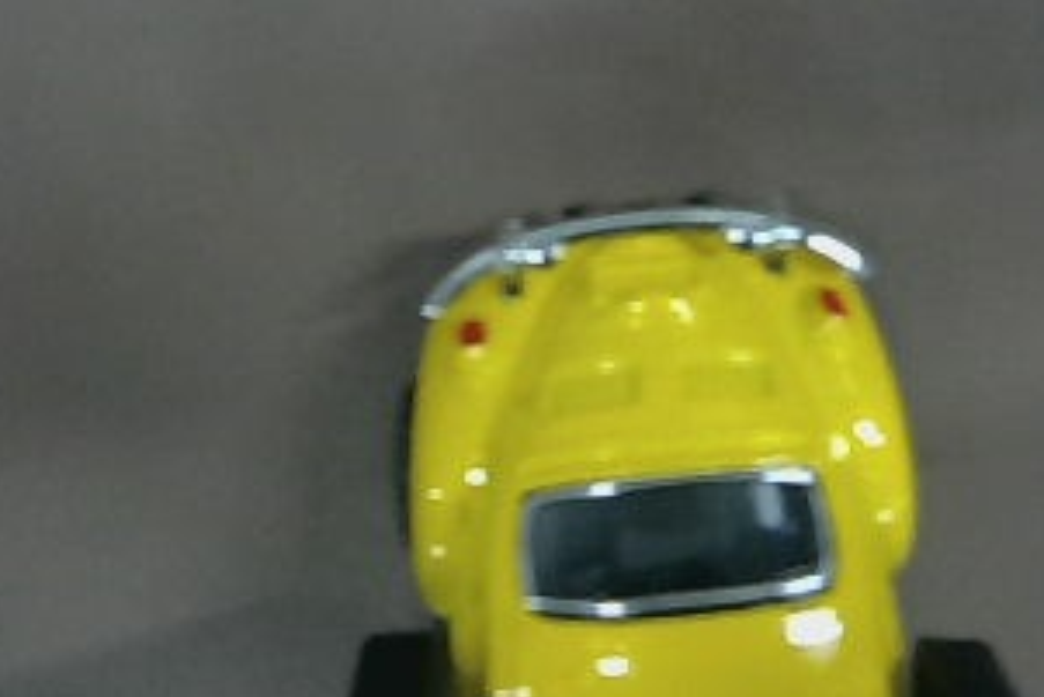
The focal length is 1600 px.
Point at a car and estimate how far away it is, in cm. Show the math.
Location: (657, 428)
Edge pixels: (425, 595), (893, 592)
Span in the image = √((893 − 425)² + (595 − 592)²) = 468 px
Physical span ≈ 4.2 cm
Distance from the camera = focal length × physical span ÷ span in the image = 1600 × 4.2 ÷ 468 = 14.4 cm
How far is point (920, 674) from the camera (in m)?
0.140
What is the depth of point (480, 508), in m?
0.144
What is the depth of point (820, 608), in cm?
13.6
